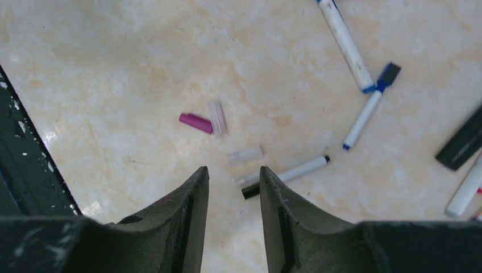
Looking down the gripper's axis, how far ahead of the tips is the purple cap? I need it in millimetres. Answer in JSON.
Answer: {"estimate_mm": 121}
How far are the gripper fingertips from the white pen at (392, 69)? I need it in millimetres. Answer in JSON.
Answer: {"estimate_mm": 220}
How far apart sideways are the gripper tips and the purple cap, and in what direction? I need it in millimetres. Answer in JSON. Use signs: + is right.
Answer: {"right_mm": -57}
